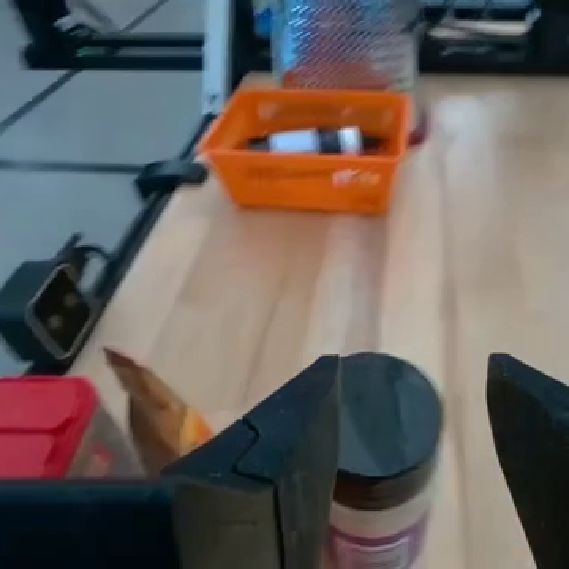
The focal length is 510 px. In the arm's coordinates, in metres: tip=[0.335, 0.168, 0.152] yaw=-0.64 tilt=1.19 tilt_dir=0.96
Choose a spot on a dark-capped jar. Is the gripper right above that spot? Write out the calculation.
Dark-capped jar: at (381, 443)
Spot straight below the gripper: (413, 483)
Error right in the image ~ -0.008 m
Error up in the image ~ 0.009 m
Image right, in the arm's axes = (cos(yaw), sin(yaw)) = (cos(-0.64), sin(-0.64)) = (0.802, -0.597)
Image up, in the arm's axes = (-sin(yaw), cos(yaw)) = (0.597, 0.802)
Move = error right * image right + error up * image up = -0.008 * (0.802, -0.597) + 0.009 * (0.597, 0.802) = (-0.001, 0.012) m
New position = tip + move = (0.335, 0.168) + (-0.001, 0.012) = (0.334, 0.180) m
Length of the move = sqrt((-0.001)**2 + 0.012**2) = 0.012 m
Lined up (within 0.02 m)? 0.012 < 0.02, so yes
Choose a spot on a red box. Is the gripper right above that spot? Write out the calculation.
Red box: at (13, 424)
Spot straight below the gripper: (413, 483)
Error right in the image ~ -0.145 m
Error up in the image ~ 0.034 m
Image right, in the arm's axes = (cos(yaw), sin(yaw)) = (cos(-0.64), sin(-0.64)) = (0.802, -0.597)
Image up, in the arm's axes = (-sin(yaw), cos(yaw)) = (0.597, 0.802)
Move = error right * image right + error up * image up = -0.145 * (0.802, -0.597) + 0.034 * (0.597, 0.802) = (-0.096, 0.114) m
New position = tip + move = (0.335, 0.168) + (-0.096, 0.114) = (0.239, 0.282) m
Length of the move = sqrt((-0.096)**2 + 0.114**2) = 0.149 m
Lined up (within 0.02 m)? 0.149 >= 0.02, so no
